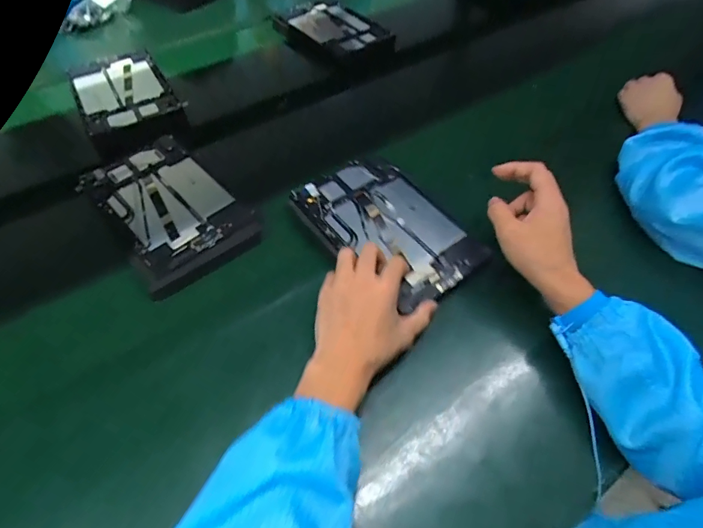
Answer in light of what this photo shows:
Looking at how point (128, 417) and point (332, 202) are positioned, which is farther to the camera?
point (332, 202)

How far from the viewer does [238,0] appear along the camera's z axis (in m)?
1.132

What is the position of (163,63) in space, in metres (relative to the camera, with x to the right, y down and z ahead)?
(-0.446, -0.475, 0.994)

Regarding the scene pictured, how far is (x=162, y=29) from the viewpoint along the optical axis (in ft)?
3.535

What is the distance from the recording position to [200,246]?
20.91 inches

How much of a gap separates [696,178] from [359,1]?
3.137 feet

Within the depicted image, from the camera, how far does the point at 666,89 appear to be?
68.3cm

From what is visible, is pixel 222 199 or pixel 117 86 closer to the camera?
pixel 222 199

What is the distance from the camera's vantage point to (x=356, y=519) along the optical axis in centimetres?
37.9

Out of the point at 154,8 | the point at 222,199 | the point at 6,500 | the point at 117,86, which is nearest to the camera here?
the point at 6,500

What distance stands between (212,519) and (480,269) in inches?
14.65

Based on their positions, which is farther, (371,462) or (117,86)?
(117,86)

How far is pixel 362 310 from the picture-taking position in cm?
40.9

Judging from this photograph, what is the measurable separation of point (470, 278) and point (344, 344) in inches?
7.42

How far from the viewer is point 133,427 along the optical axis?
1.531ft

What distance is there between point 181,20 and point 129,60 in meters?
0.360

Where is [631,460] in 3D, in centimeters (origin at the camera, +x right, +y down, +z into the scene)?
(25.8, 18.1, 38.4)

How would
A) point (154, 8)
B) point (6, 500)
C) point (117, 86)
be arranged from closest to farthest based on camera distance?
point (6, 500) < point (117, 86) < point (154, 8)

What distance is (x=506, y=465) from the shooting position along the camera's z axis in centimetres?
41.5

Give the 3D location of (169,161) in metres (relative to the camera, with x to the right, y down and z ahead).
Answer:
(-0.270, -0.152, 0.621)

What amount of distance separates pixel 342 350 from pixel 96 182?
17.89 inches

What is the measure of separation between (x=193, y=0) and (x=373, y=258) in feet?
3.165

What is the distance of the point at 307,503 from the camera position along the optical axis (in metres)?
0.302
